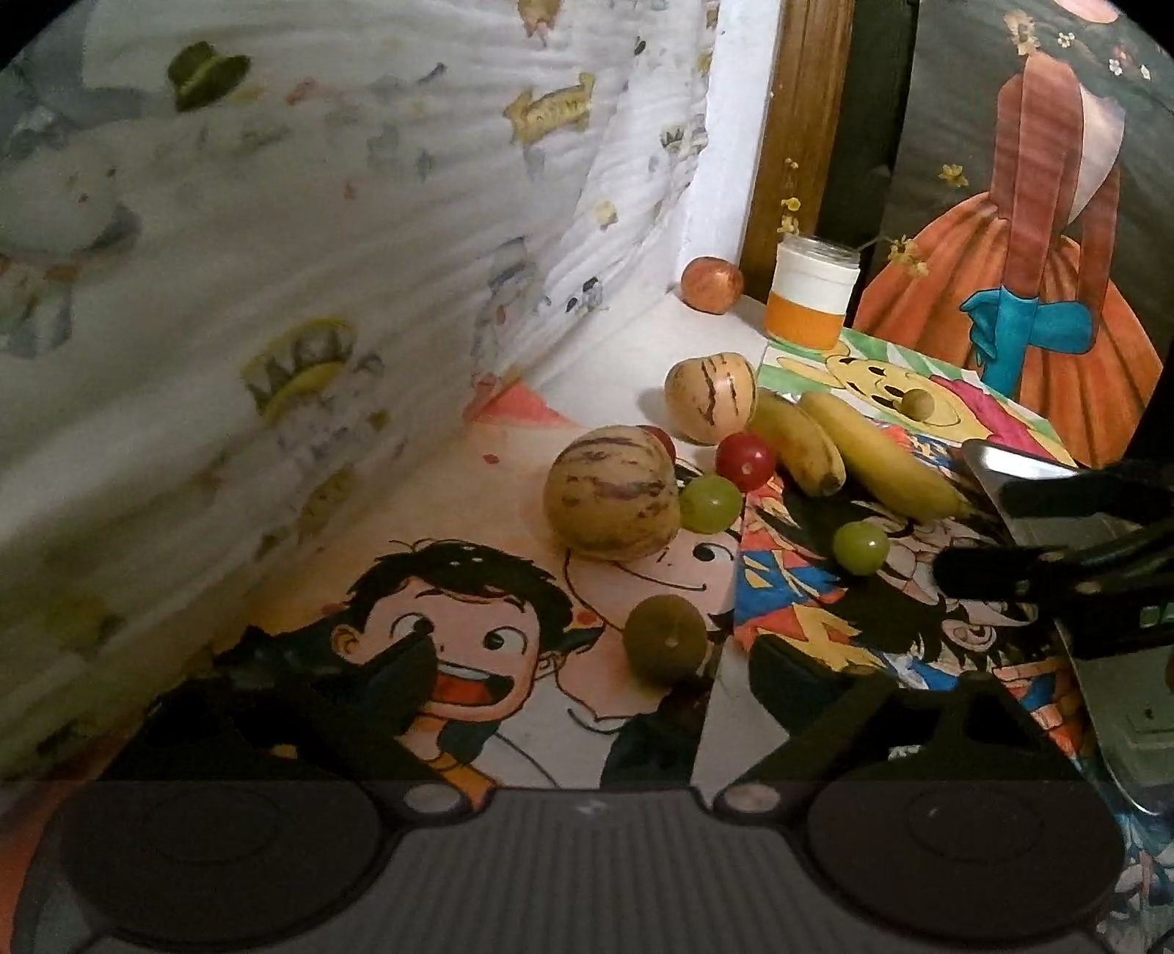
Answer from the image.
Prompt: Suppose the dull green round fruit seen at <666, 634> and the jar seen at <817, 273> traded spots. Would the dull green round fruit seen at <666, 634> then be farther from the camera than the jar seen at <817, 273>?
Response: yes

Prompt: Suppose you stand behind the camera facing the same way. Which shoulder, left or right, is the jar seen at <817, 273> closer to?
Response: right

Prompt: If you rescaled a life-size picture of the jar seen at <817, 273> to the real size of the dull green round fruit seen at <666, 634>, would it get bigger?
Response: no

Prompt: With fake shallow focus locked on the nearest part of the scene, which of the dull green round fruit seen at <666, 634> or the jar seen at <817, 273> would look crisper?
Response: the dull green round fruit

